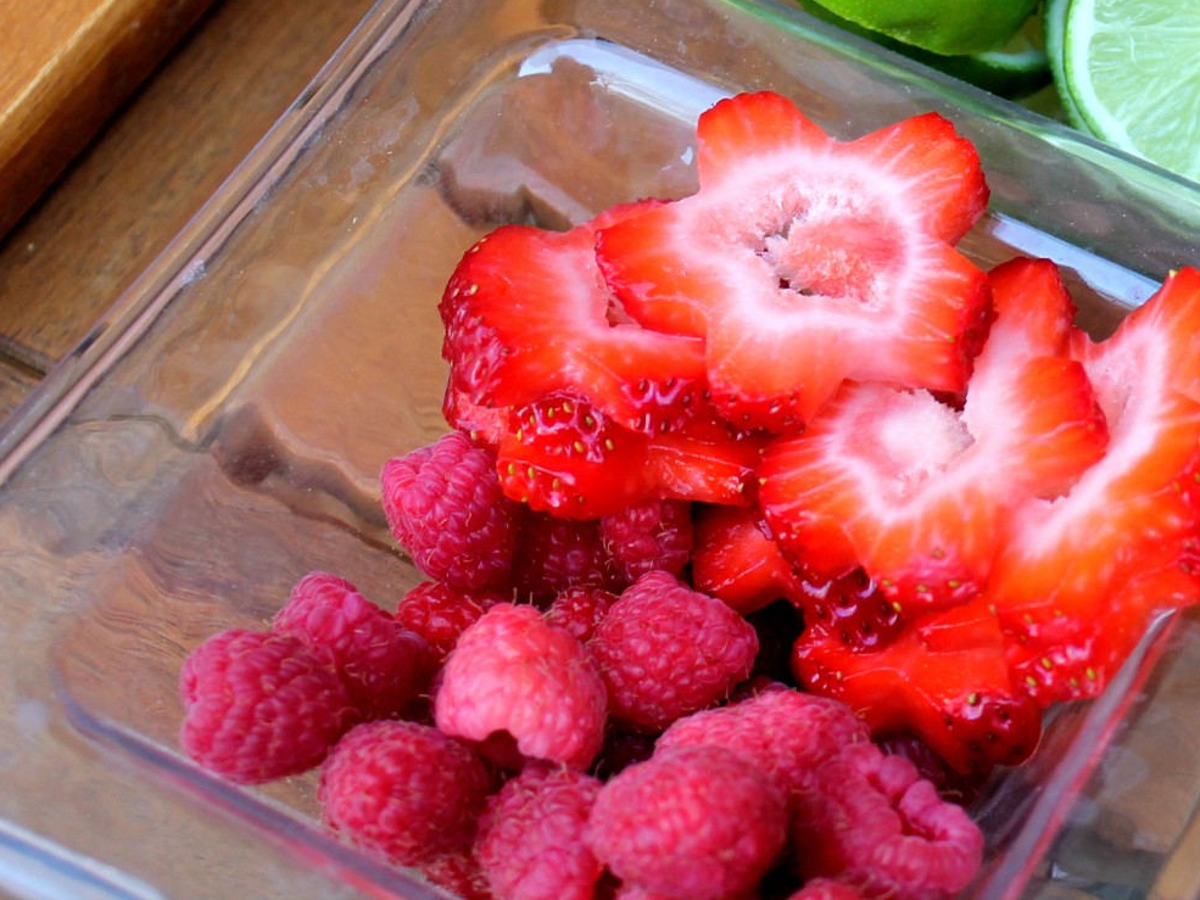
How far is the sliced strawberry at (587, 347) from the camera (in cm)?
41.8
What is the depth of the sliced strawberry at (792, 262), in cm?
41.9
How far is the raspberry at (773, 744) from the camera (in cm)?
39.1
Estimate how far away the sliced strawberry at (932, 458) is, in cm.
40.7
